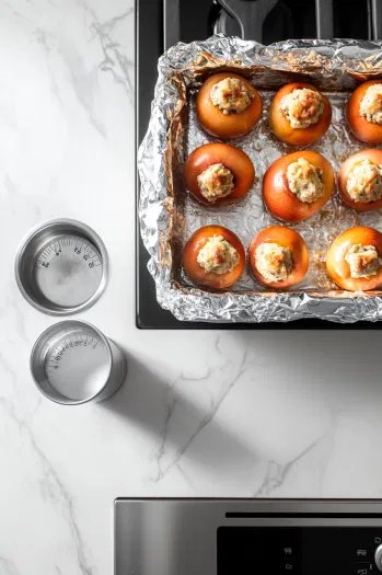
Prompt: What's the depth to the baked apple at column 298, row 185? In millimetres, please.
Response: It's 966 mm away.

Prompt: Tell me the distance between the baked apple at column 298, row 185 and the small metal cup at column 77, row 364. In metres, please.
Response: Approximately 0.265 m.

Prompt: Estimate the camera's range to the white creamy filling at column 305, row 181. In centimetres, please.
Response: 96.6 cm from the camera.

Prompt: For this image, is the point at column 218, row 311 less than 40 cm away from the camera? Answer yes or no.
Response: No.

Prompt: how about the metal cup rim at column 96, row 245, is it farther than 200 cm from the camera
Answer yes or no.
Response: No.

